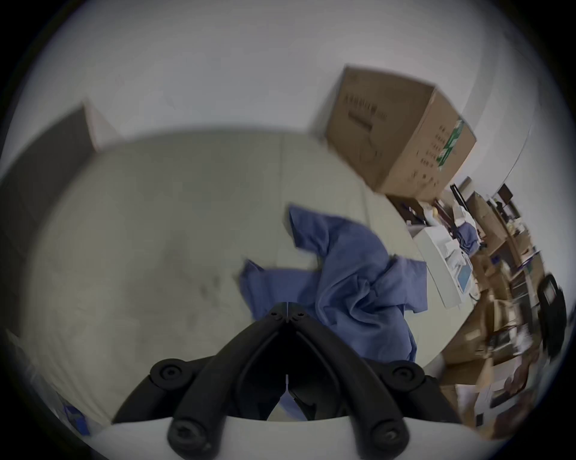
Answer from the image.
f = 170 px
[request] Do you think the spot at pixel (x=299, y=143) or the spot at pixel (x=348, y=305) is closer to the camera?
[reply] The spot at pixel (x=348, y=305)
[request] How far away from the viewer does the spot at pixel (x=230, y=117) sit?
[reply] 73.5 centimeters
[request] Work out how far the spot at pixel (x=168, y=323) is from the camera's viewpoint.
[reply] 19.6 centimeters
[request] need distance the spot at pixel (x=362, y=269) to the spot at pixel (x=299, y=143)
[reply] 58.3 centimeters
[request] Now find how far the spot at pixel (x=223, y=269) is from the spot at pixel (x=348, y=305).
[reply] 22.6 centimeters
